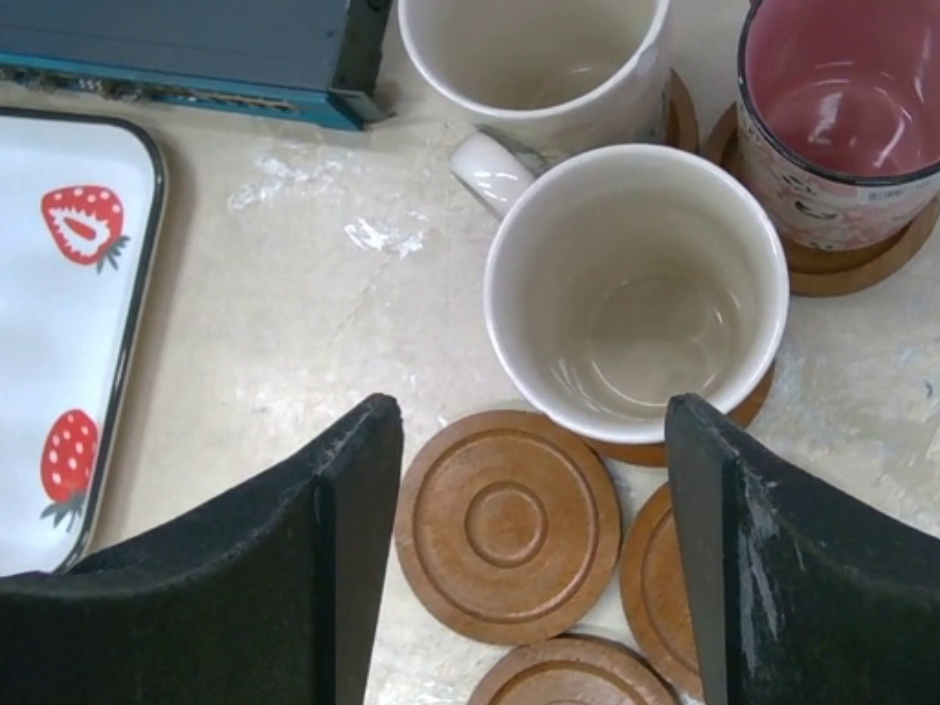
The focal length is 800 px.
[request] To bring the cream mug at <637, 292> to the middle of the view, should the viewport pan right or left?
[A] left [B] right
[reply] B
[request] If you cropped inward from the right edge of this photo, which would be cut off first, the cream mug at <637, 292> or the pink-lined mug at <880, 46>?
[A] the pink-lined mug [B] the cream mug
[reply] A
